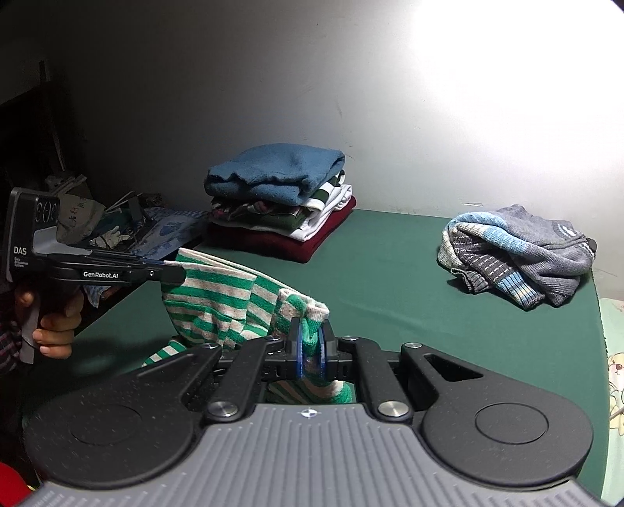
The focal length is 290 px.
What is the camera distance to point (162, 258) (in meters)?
0.692

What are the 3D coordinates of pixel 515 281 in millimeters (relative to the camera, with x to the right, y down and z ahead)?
(275, 38, 318)

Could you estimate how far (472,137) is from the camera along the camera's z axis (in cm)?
44.0

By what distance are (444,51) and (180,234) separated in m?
0.760

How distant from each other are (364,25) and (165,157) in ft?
2.691

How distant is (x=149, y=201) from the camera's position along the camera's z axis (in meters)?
1.096

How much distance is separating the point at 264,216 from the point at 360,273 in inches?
7.48

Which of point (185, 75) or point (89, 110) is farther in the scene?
point (89, 110)

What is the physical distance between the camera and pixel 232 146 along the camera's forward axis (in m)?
0.752

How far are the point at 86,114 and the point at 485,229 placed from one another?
192.2 centimetres

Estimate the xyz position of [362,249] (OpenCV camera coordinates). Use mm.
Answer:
(92, -6, 502)

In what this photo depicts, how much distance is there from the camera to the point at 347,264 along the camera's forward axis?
0.472 m

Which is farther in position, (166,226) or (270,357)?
(166,226)

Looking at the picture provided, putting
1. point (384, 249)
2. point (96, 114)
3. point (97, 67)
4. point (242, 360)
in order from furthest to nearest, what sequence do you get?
point (96, 114) → point (97, 67) → point (384, 249) → point (242, 360)

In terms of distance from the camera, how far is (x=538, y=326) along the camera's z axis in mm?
270

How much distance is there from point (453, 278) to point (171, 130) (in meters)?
0.942

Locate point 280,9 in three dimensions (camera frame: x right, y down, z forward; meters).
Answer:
(-0.063, -0.532, 0.467)

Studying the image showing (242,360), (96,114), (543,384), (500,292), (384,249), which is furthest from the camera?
(96,114)

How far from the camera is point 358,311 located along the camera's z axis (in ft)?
1.233

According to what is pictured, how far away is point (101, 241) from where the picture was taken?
758 millimetres

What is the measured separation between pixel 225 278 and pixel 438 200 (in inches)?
18.28

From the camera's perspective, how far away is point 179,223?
32.32 inches

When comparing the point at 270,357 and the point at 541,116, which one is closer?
the point at 270,357
